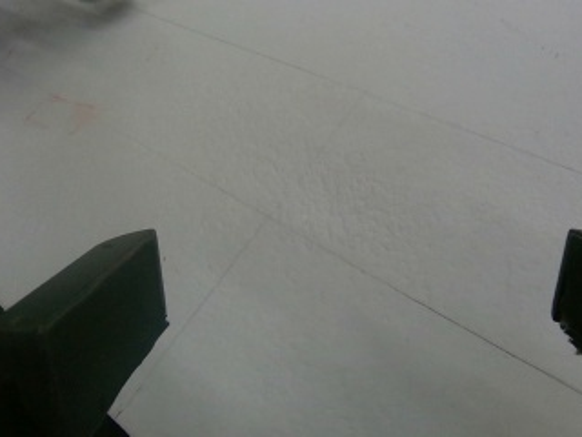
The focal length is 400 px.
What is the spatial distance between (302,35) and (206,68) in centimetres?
6.6

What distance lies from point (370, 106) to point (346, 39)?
5.9 cm

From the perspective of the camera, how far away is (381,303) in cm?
16.8

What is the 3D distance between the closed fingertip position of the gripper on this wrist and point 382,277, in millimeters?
69

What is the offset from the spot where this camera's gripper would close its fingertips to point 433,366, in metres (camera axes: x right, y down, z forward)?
(0.039, 0.052, 0.041)

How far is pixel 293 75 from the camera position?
242 mm

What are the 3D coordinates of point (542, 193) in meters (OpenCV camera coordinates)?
(0.117, -0.011, 0.175)

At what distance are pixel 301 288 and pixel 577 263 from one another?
11.7 cm

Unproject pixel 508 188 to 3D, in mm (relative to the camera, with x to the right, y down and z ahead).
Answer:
(103, -14, 179)

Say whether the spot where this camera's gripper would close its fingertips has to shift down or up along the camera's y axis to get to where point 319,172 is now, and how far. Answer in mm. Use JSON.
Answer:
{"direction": "up", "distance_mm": 31}

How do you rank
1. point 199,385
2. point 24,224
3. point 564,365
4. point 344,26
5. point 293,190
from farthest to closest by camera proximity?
1. point 344,26
2. point 24,224
3. point 293,190
4. point 199,385
5. point 564,365

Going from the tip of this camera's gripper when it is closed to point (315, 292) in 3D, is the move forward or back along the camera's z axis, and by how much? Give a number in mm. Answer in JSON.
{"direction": "forward", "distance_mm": 66}

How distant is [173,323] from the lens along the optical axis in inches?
7.29

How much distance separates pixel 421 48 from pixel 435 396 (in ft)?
0.629

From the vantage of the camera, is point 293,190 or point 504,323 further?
point 293,190

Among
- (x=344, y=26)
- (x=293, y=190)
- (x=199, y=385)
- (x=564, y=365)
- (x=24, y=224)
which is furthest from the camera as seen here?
(x=344, y=26)

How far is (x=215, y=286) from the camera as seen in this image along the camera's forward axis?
0.189 meters

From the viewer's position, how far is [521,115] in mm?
196

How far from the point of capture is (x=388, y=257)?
0.177 meters

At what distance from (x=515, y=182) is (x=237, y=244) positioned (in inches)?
5.40

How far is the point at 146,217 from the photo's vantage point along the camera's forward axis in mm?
216

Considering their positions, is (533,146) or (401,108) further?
(401,108)

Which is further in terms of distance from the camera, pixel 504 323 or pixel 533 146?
pixel 533 146

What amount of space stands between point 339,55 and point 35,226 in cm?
20.1

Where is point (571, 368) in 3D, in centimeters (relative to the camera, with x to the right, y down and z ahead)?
(10.7, 5.7, 14.1)

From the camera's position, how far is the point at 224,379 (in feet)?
0.554

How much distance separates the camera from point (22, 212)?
237mm
